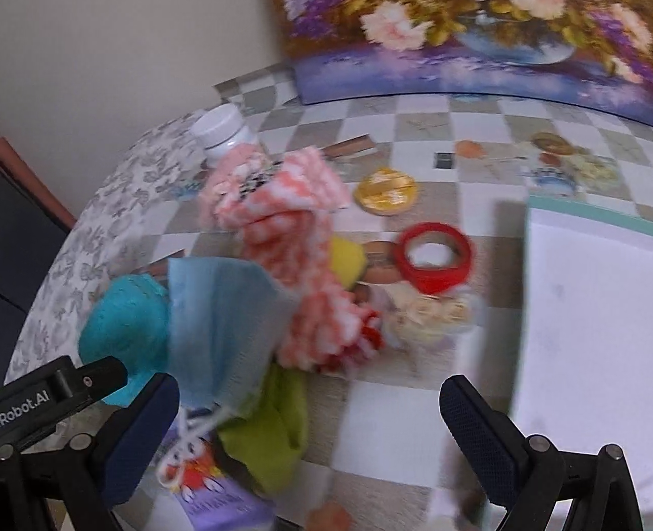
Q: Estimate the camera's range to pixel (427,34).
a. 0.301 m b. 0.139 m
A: a
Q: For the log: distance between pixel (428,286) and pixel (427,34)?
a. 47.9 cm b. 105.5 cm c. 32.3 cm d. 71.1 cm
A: c
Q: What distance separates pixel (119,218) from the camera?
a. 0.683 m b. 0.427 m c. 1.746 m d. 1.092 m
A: b
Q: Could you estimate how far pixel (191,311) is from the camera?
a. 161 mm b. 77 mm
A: a
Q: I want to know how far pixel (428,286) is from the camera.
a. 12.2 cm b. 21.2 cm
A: b
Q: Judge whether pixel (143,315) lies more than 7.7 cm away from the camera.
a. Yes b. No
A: a
